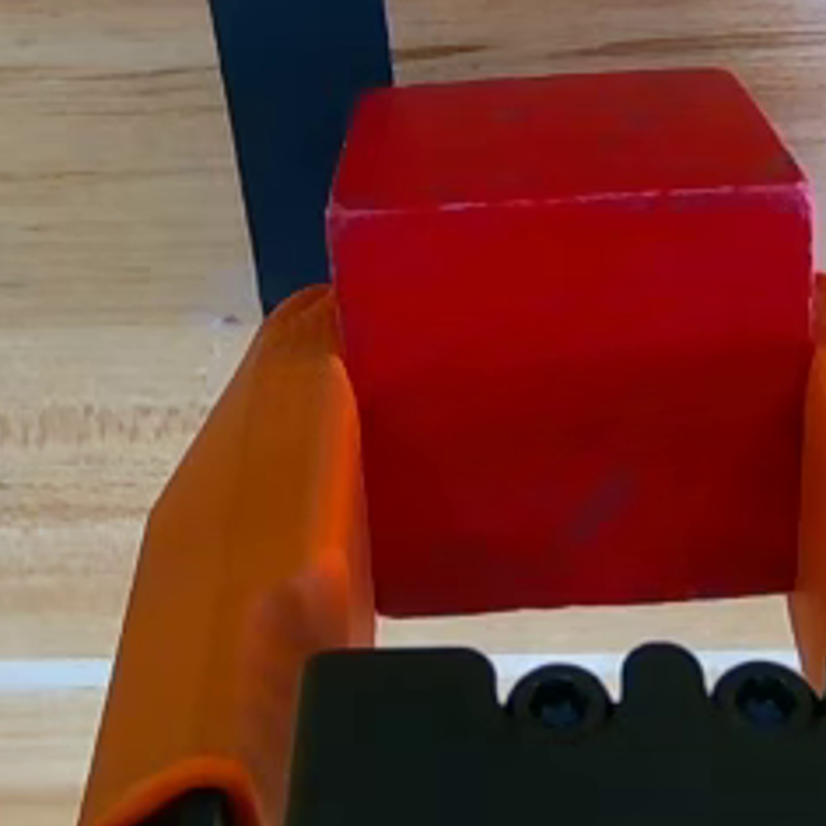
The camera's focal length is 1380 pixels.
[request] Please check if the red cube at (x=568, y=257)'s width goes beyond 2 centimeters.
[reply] yes
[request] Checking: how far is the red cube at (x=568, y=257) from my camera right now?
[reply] 4.5 inches
